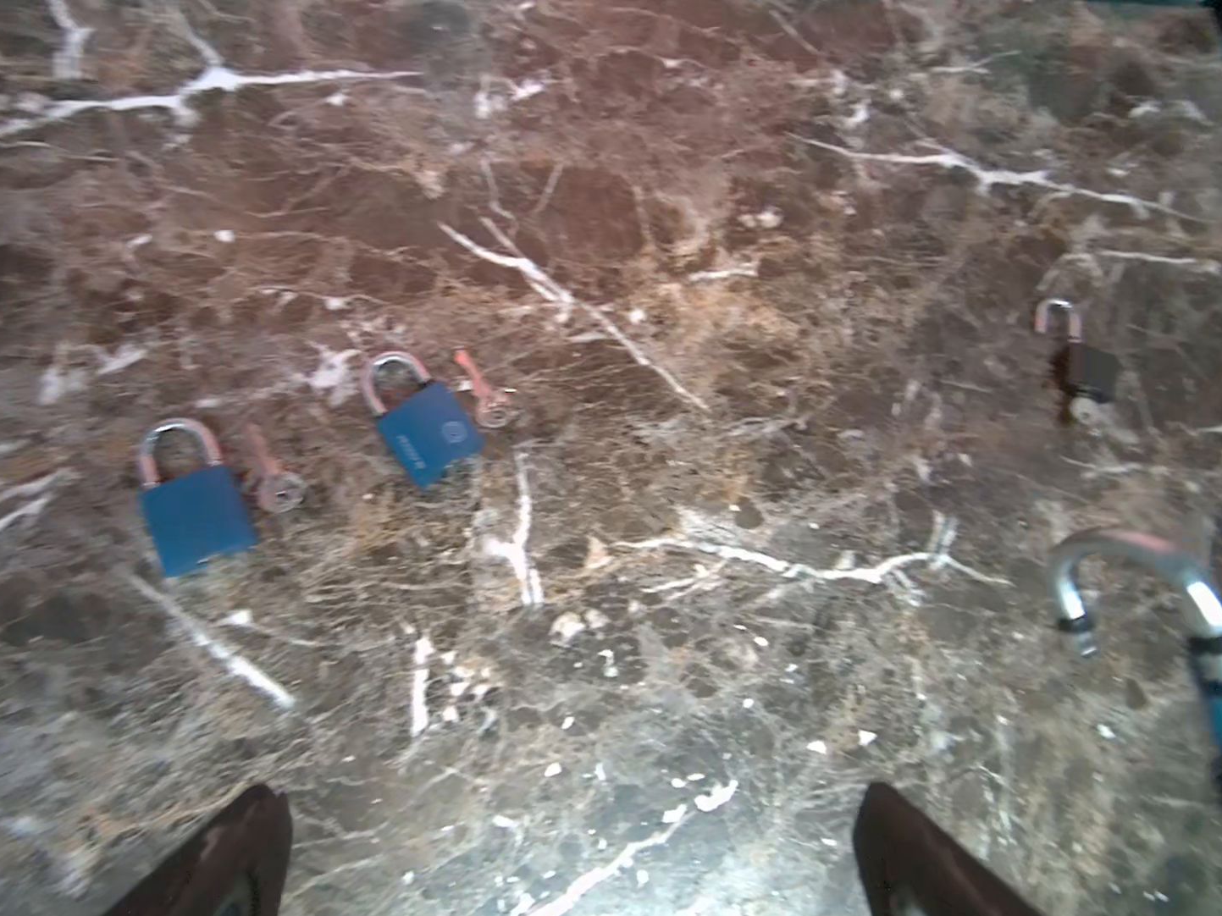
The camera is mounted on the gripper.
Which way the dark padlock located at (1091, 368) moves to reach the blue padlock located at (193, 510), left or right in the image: left.
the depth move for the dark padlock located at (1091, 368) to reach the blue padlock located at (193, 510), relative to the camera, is closer
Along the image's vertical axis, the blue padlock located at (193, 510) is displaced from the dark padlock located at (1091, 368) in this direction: down.
